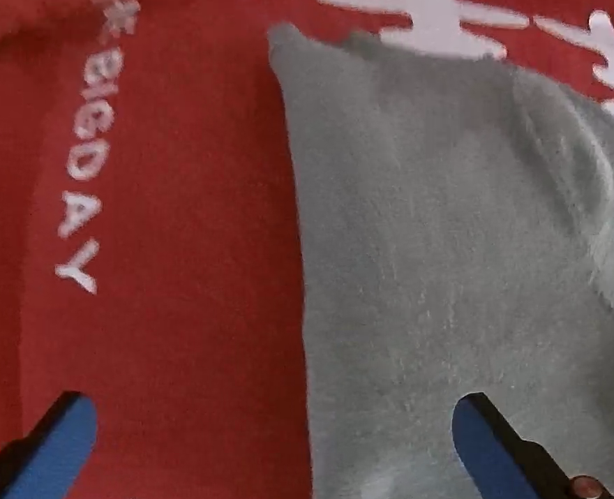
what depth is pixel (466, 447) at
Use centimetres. Roughly 10.1 cm.
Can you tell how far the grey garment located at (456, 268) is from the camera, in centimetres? Roughly 18.6 cm.
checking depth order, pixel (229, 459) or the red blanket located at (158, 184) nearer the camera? Pixel (229, 459).
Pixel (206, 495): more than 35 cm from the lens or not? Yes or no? No.
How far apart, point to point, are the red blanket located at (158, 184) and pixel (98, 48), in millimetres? Roughly 148 mm.
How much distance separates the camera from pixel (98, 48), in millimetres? Roughly 285 mm.
